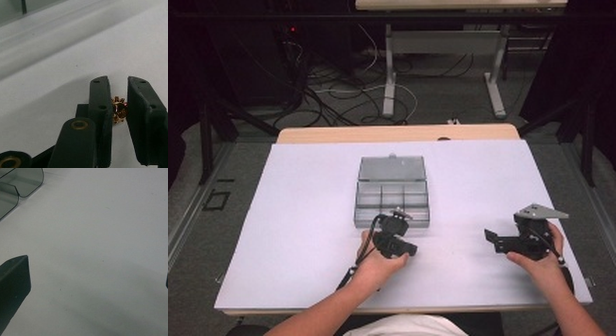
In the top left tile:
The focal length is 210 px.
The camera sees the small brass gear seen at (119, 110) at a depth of 9.8 centimetres.
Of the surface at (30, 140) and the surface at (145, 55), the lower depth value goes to the surface at (30, 140).
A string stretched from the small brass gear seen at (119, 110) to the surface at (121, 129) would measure 1.1 centimetres.
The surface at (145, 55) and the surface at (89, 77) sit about 3.9 centimetres from each other.
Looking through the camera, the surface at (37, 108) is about 10.6 centimetres away.
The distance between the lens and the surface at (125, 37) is 12.3 centimetres.
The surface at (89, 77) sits 11.4 centimetres from the camera.
